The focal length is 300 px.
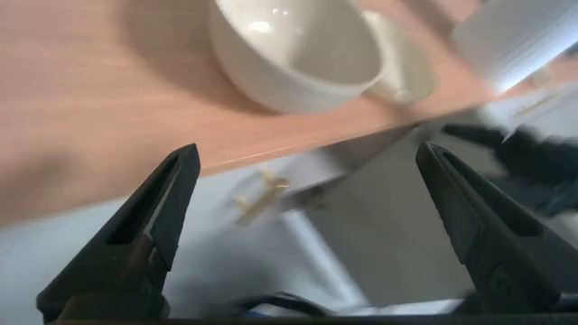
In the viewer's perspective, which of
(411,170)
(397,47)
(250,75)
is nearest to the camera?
(250,75)

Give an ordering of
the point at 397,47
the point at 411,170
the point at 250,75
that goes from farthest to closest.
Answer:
the point at 411,170 > the point at 397,47 > the point at 250,75

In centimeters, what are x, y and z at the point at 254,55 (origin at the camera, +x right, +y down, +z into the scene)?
(-2.2, -7.2, 18.9)

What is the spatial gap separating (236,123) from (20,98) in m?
0.128

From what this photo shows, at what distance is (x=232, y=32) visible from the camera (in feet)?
0.617

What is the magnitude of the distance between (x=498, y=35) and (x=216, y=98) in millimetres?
509

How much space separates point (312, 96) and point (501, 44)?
0.466 metres

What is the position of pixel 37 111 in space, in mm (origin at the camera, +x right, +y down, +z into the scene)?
(-143, -32, 164)

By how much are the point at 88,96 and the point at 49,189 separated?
0.066 metres

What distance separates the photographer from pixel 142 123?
0.625 ft

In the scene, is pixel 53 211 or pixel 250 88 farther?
pixel 250 88

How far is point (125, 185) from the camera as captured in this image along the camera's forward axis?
6.53 inches

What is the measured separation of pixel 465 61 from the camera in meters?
0.535

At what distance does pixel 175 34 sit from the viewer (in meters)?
0.246

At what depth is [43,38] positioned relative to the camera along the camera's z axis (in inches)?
7.44

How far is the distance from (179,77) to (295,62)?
11.6 cm

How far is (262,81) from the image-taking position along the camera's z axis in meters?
0.205

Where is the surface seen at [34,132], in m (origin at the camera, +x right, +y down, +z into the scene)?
(-0.139, -0.019, 0.158)

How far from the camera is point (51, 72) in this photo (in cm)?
18.0

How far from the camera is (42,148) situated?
15.6 cm

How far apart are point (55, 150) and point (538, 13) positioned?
0.628 m

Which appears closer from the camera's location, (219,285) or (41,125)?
(41,125)

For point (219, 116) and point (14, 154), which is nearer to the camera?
point (14, 154)
